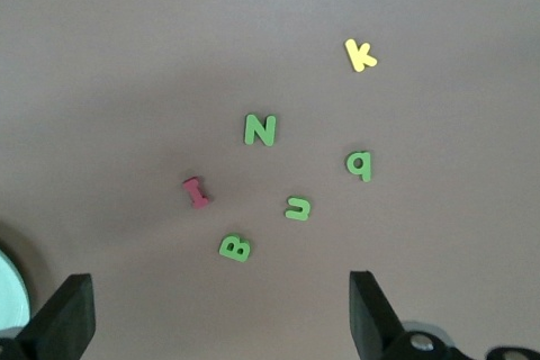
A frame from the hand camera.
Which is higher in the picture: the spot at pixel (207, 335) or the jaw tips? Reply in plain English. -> The jaw tips are higher in the picture.
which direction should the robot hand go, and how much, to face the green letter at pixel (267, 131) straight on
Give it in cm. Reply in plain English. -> I'd say 3.0 cm right and 1.7 cm up.
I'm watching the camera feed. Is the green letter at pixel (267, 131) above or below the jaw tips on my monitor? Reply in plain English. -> The green letter at pixel (267, 131) appears above the jaw tips in the 2D image.
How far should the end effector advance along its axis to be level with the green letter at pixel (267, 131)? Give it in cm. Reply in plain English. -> 28.4 cm ahead.
